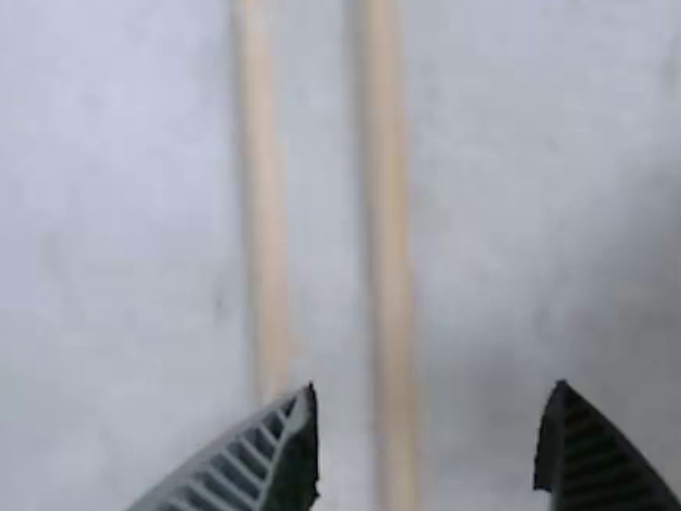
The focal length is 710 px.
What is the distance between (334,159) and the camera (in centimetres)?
12.8

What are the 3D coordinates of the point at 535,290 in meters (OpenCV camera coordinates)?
(0.036, 0.006, 0.129)

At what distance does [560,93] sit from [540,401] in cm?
5.6

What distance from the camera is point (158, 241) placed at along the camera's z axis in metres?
0.133

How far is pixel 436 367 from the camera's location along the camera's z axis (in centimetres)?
13.2

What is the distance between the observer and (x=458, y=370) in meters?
0.132

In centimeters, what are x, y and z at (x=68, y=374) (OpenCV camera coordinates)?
(-5.2, 2.3, 13.8)

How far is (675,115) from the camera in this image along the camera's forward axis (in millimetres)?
122

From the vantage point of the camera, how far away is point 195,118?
0.129 metres

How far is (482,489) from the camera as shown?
13.5cm

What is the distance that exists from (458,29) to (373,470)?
8.3 cm

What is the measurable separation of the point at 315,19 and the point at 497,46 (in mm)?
32

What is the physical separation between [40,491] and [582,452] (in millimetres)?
104

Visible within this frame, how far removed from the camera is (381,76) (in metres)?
0.126

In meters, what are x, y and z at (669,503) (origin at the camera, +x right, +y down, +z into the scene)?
(0.043, 0.033, 0.091)

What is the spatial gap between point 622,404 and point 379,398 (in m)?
0.045

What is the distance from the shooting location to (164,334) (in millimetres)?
135

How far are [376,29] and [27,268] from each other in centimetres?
7.8
